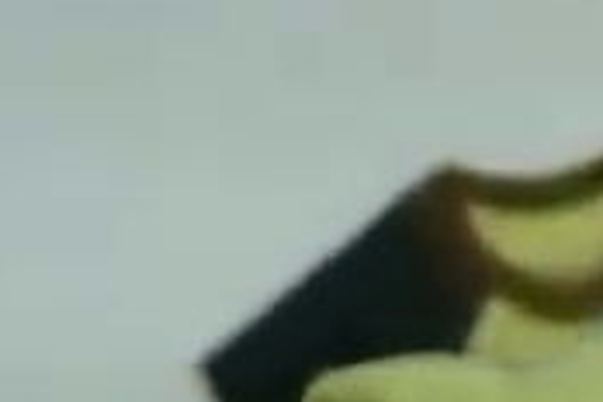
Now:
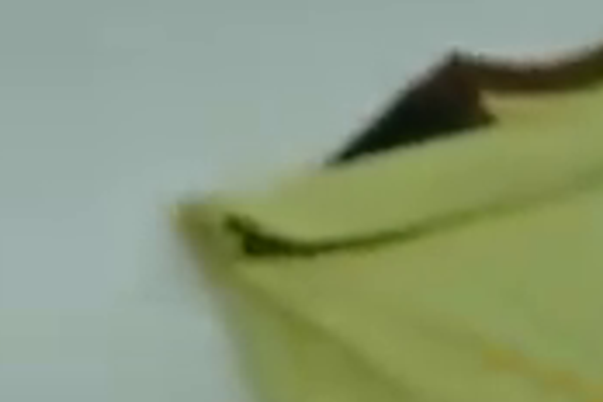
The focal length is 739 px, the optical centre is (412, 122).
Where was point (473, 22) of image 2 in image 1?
[465, 122]
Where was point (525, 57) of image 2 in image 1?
[515, 170]
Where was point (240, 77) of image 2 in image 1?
[220, 171]
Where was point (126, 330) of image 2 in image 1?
out of view
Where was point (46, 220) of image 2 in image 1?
[1, 322]
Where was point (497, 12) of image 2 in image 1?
[490, 112]
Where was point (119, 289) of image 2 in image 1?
out of view
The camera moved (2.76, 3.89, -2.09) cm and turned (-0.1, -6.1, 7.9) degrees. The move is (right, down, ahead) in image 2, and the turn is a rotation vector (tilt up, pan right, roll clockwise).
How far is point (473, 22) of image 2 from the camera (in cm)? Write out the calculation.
Same point in image 1: (465, 122)
Lens distortion: small
Corrected for the turn = (465, 122) rotated by (0.1, 6.1, -7.9) degrees = (544, 108)
Shift in y = 108 - 22 = 86 px
Pixels from centre = 108 - 122 = -14 px
Depth = (focal length * move down - pixels from centre * move ahead) / shift = (739 * 3.89 - (-14) * (-2.09)) / 86 = (2874.71 - 29.26) / 86 = 2845.45 / 86 = 33.1 cm
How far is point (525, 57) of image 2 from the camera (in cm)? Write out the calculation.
Same point in image 1: (515, 170)
Lens distortion: small
Corrected for the turn = (515, 170) rotated by (0.1, 6.1, -7.9) degrees = (602, 149)
Shift in y = 149 - 57 = 92 px
Pixels from centre = 149 - 122 = 27 px
Depth = (focal length * move down - pixels from centre * move ahead) / shift = (739 * 3.89 - 27 * (-2.09)) / 92 = (2874.71 - (-56.43)) / 92 = 2931.14 / 92 = 31.9 cm
